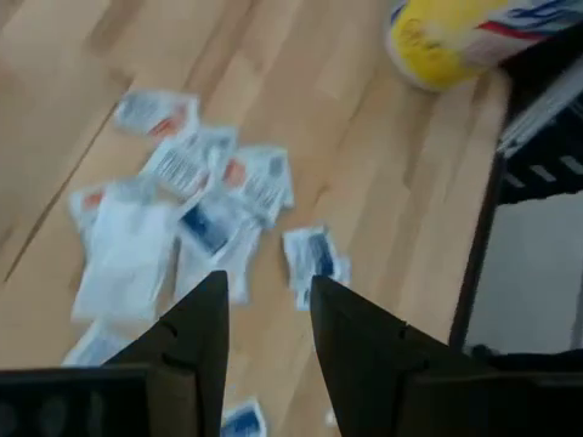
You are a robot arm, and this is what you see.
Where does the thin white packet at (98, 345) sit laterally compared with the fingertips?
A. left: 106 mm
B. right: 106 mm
A.
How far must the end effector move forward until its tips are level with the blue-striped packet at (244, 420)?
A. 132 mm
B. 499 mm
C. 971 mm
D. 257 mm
A.
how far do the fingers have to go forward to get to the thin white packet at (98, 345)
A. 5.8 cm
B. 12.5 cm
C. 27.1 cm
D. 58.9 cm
B.
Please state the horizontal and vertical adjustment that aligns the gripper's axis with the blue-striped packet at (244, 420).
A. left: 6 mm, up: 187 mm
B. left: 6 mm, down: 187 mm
B.
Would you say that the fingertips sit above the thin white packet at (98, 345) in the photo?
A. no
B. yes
B.
